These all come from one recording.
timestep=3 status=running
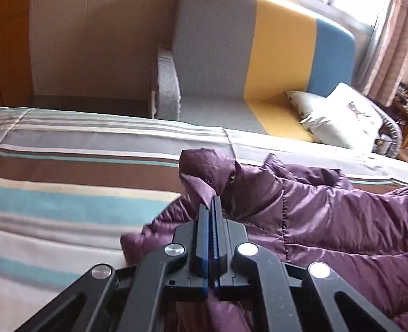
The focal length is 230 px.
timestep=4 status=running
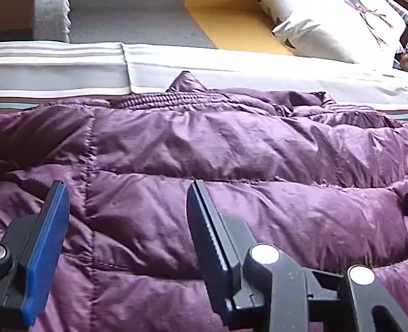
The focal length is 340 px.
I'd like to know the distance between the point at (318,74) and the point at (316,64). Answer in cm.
2.7 centimetres
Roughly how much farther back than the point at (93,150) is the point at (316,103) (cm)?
13.1 centimetres
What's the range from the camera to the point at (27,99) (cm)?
27.4 centimetres
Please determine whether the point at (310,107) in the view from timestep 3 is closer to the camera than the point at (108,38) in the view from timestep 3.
yes
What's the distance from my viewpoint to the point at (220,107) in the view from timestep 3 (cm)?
98.3 centimetres
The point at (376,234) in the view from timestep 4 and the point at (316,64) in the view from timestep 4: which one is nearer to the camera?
the point at (376,234) in the view from timestep 4
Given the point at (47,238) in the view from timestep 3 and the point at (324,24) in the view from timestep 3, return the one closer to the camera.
the point at (47,238) in the view from timestep 3
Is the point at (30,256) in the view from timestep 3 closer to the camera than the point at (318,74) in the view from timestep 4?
yes
